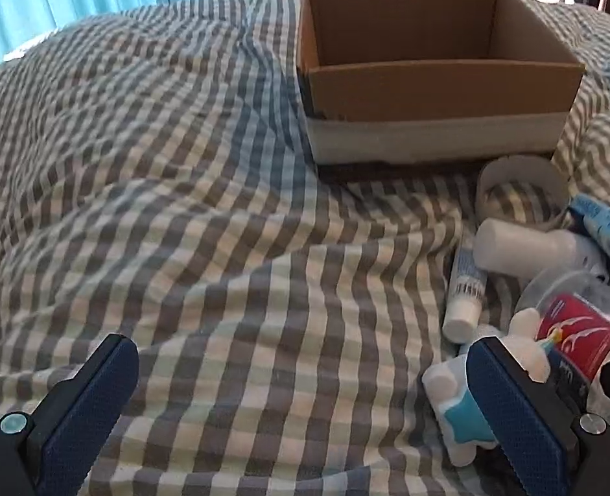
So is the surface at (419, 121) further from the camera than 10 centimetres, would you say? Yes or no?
Yes

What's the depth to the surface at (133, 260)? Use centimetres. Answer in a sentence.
The range from the camera to the surface at (133, 260) is 18 centimetres.

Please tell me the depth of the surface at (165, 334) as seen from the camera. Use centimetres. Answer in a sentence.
In this image, the depth of the surface at (165, 334) is roughly 16 centimetres.

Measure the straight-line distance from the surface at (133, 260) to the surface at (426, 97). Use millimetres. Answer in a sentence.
The estimated distance from the surface at (426, 97) to the surface at (133, 260) is 210 millimetres.

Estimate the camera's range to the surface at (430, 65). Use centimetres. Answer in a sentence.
In camera coordinates, the surface at (430, 65) has a depth of 23 centimetres.

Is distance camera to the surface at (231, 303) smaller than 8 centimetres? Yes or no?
No

